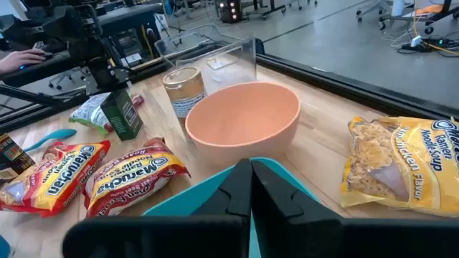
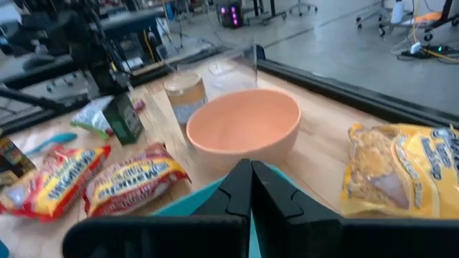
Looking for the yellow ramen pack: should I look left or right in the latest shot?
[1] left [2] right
2
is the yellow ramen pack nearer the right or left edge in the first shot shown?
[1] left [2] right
2
